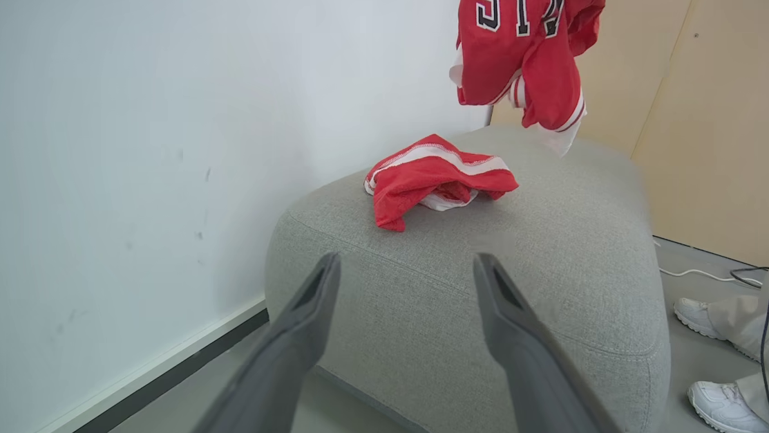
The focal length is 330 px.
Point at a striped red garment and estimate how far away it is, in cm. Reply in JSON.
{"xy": [439, 180], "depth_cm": 41.7}
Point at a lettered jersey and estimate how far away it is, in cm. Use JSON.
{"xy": [520, 43], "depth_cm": 32.5}
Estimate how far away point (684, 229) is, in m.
1.378
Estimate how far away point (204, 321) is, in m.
0.569
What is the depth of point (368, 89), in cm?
74.3
